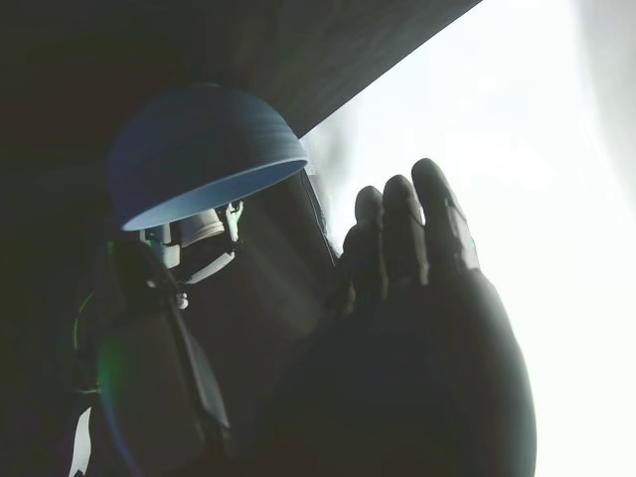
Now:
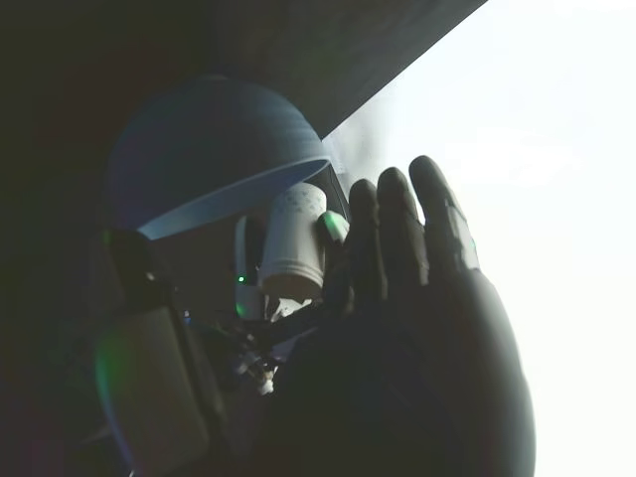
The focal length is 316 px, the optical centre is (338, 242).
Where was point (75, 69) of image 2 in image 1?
[83, 71]
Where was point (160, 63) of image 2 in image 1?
[159, 69]
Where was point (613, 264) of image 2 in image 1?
[551, 258]
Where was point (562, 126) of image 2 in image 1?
[508, 137]
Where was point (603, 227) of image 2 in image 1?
[543, 225]
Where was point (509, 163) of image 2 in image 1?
[464, 168]
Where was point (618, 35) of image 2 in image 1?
[551, 62]
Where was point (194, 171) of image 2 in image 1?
[191, 166]
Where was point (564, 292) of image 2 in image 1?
[512, 284]
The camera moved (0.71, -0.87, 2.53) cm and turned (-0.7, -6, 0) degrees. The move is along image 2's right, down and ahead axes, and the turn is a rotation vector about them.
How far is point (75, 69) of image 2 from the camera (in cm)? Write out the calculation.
Match in image 1: (83, 71)
Lens distortion: too large to triangulate
Estimated depth ~ 12.7 cm
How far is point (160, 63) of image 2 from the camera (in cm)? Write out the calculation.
Match in image 1: (159, 69)
Lens distortion: too large to triangulate
Estimated depth ~ 14.5 cm
